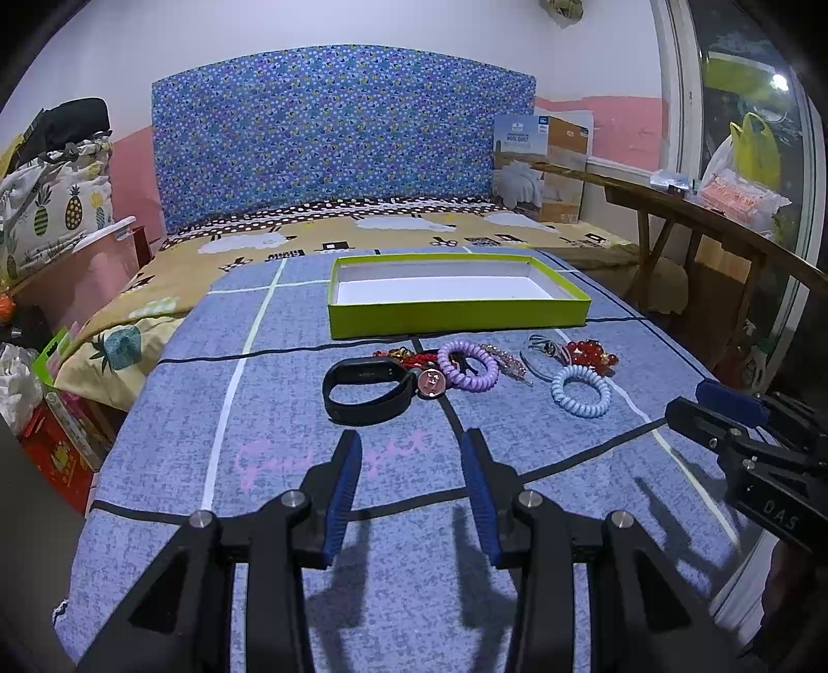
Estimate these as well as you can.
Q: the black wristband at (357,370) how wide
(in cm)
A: I'd say 6.6 cm.
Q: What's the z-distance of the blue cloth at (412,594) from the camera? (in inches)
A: It's 4.4 in away.
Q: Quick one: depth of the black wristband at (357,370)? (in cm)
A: About 23.3 cm from the camera.
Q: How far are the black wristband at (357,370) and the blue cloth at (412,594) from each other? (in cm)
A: 15.9 cm or so.
